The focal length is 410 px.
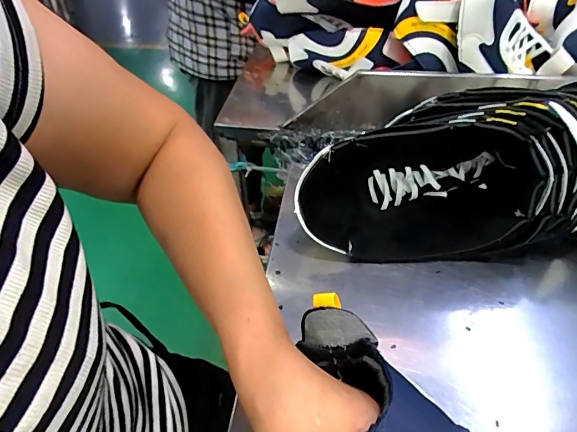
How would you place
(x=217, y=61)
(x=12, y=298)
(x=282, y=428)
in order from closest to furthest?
(x=12, y=298)
(x=282, y=428)
(x=217, y=61)

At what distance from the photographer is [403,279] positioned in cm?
41.3

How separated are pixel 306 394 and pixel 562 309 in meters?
0.425

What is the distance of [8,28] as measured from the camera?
20.5 cm

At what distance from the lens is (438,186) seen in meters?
0.453

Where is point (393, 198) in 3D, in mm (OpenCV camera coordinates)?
(115, -19, 456)

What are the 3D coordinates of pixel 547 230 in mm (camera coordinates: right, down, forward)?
(251, 14, 401)

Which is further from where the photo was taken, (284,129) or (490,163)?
(284,129)

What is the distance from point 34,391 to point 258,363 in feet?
0.339

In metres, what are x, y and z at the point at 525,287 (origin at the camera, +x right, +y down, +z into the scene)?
(0.237, 0.071, 0.414)

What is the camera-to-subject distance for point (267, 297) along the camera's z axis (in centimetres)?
25.8

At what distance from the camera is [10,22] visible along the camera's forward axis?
20.7 centimetres

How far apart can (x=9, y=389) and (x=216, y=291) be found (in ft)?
0.379

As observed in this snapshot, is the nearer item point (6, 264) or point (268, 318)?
point (6, 264)

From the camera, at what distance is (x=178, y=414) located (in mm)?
388

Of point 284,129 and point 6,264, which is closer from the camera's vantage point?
point 6,264

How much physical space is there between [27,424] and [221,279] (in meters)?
0.119

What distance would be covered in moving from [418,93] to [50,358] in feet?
1.734

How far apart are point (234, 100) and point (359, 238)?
22.41 inches

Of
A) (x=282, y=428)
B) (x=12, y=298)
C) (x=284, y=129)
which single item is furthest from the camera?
(x=284, y=129)

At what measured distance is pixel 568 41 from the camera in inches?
20.82

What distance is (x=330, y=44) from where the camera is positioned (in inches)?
26.28

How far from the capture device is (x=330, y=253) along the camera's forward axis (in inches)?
17.11
